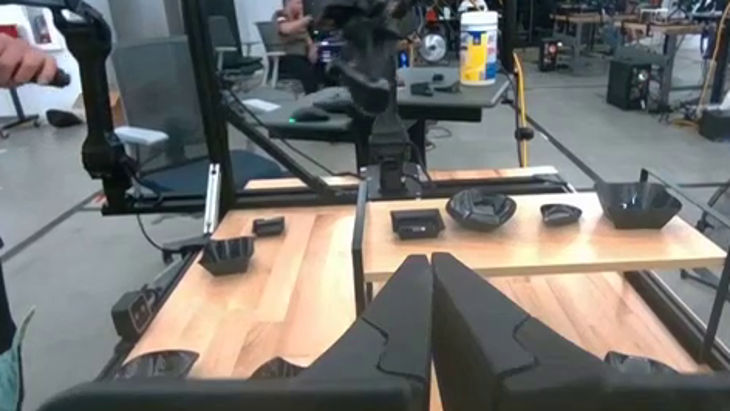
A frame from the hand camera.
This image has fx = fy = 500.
Question: distance from camera to the spot at [696, 141] (feet)?
Answer: 12

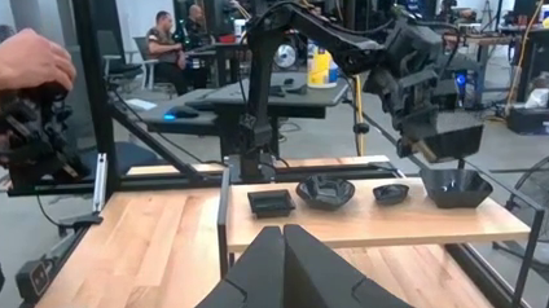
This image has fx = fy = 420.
Question: distance from camera to the spot at [180, 118] (feet)?
Answer: 5

